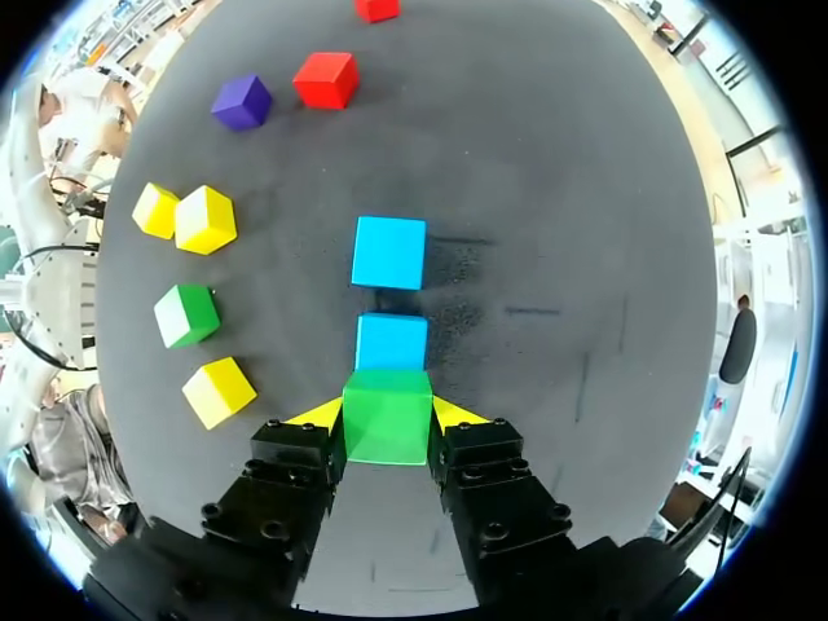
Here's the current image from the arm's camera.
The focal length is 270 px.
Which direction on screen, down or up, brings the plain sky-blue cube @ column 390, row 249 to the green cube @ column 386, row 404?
down
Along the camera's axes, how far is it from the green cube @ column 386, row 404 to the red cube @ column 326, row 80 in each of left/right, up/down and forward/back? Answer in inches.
1.5 inches left / 6.4 inches up / 1.3 inches forward
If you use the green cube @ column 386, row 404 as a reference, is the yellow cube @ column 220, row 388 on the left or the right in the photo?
left
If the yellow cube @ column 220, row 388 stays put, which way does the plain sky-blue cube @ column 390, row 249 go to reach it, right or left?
left
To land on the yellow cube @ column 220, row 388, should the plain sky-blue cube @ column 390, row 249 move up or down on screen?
down
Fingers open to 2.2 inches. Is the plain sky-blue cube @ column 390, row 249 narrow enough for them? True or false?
true
